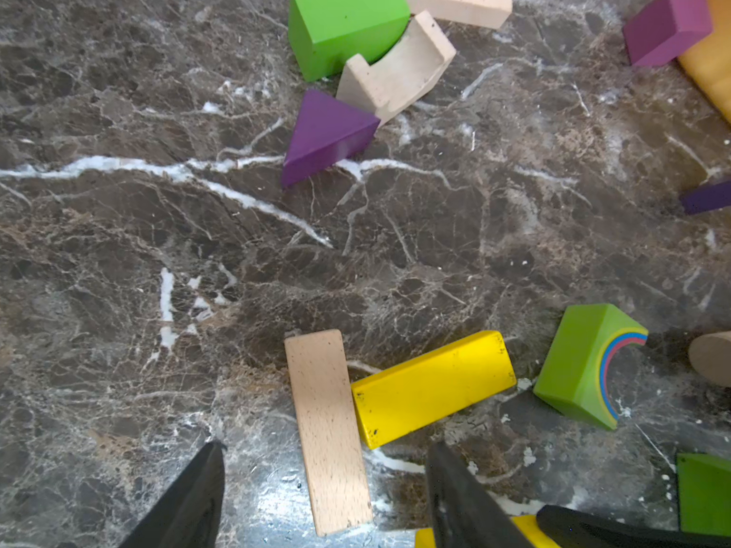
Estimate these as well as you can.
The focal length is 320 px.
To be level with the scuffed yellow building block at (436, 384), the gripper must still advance 0.065 m.
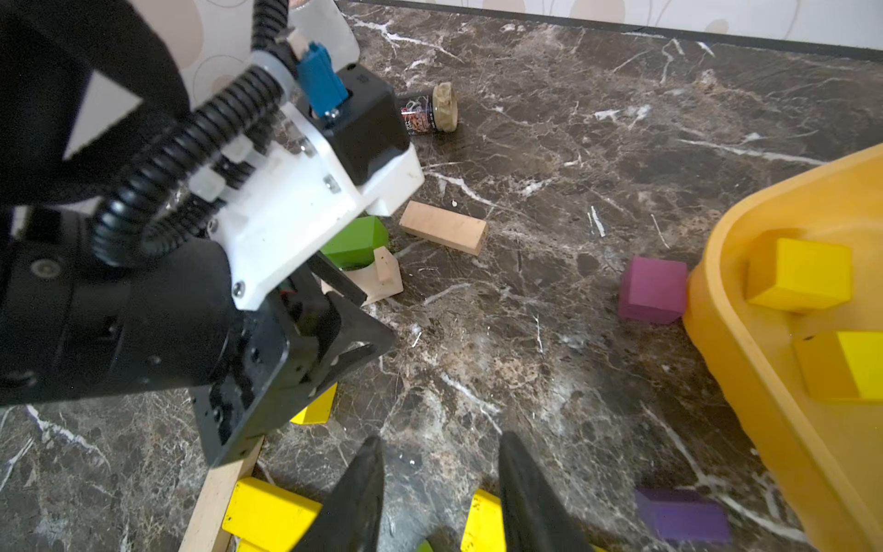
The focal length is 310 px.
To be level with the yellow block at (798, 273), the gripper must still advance 0.089 m.
